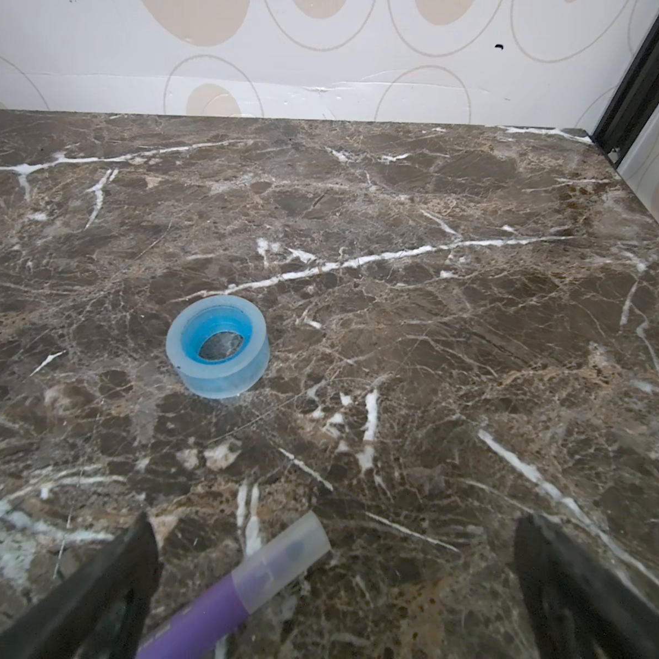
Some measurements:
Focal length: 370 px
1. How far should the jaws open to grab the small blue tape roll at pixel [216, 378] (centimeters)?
about 4.6cm
